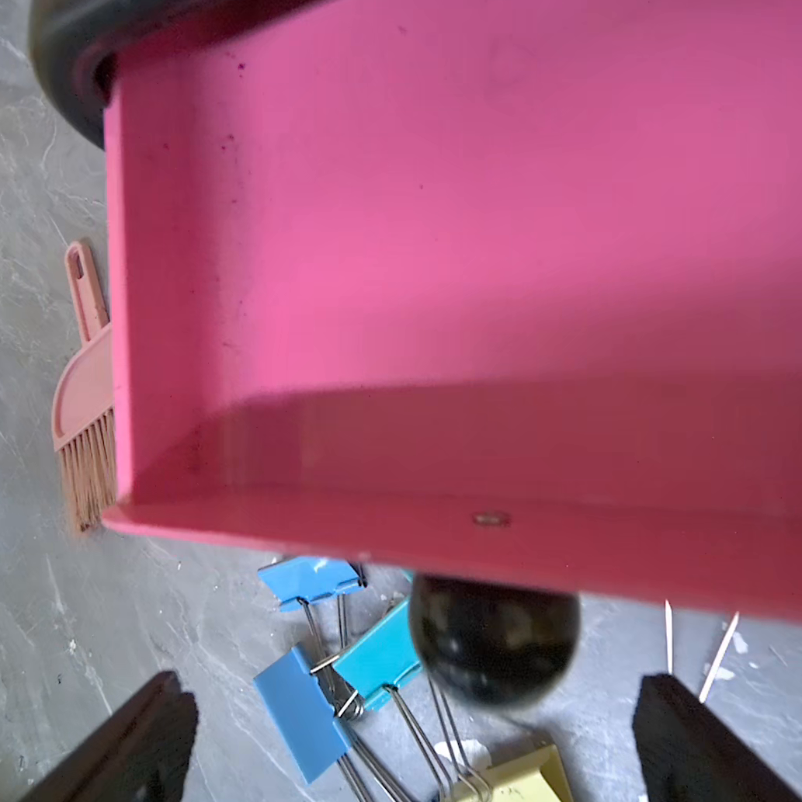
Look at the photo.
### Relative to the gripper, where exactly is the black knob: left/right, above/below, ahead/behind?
right by 1.4 cm, up by 1.7 cm, back by 0.2 cm

